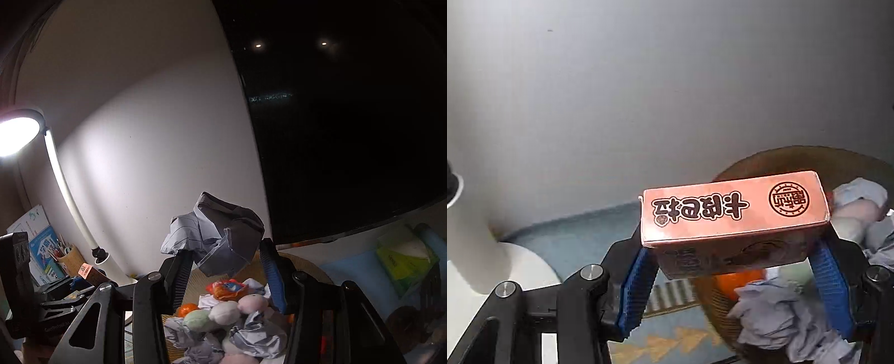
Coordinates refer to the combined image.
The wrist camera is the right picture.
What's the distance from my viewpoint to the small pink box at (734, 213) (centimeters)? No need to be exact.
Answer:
9 centimeters
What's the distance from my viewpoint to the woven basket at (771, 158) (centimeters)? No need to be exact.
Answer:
26 centimeters
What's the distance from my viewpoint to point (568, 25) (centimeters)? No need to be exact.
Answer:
15 centimeters
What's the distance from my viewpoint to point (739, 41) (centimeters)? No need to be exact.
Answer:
19 centimeters
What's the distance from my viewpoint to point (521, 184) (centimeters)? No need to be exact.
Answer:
22 centimeters
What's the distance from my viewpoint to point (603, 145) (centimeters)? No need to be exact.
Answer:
21 centimeters
